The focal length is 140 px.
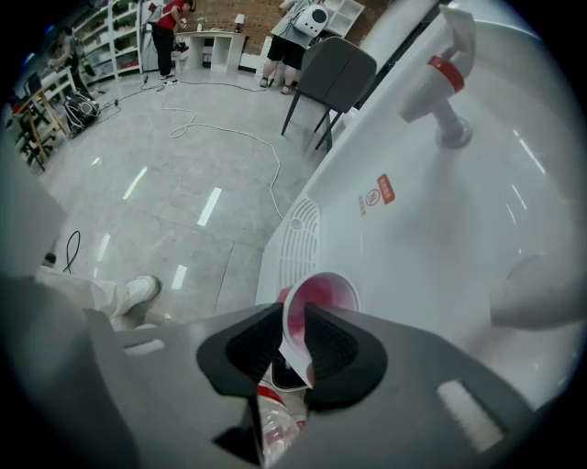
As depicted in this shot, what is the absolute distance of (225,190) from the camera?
0.694 meters

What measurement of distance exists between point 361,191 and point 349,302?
0.122 m

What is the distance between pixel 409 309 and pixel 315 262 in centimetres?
14.4

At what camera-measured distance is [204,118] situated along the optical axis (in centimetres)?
81.8

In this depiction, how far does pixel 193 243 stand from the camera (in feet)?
1.802

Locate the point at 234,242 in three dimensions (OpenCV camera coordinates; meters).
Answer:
(-0.272, 0.030, 0.623)

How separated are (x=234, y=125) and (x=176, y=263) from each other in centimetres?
107.9

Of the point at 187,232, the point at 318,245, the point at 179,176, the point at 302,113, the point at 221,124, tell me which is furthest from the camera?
the point at 302,113

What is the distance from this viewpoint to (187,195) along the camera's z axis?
1.980 ft

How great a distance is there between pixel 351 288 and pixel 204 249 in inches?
24.81

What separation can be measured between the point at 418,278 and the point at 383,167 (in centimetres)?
11.2

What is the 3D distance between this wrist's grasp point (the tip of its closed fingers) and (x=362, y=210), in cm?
12.4

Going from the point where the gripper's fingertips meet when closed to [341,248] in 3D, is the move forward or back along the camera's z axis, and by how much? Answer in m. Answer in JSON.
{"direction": "forward", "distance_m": 0.058}

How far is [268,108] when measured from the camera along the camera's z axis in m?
1.159

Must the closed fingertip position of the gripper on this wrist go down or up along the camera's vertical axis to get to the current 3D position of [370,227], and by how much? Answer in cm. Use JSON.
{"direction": "up", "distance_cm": 6.1}

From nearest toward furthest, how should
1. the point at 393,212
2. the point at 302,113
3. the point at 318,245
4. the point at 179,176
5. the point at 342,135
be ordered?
the point at 393,212 < the point at 342,135 < the point at 318,245 < the point at 179,176 < the point at 302,113

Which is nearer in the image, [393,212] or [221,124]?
[393,212]

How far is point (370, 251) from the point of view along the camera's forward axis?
0.122 m

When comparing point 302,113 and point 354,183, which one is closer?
point 354,183

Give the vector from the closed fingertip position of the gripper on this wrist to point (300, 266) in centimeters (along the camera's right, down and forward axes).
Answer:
(1.9, -0.8, 9.7)

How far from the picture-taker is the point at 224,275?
0.558 meters

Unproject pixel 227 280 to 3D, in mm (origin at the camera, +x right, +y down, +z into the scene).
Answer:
(-279, 194, 556)

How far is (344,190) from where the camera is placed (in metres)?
0.182

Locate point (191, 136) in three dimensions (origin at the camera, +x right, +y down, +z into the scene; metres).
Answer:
(-0.712, -0.707, 0.723)

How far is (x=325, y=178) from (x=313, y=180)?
0.090 feet

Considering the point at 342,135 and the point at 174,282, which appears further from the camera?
the point at 174,282

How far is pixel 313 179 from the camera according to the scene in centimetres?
22.4
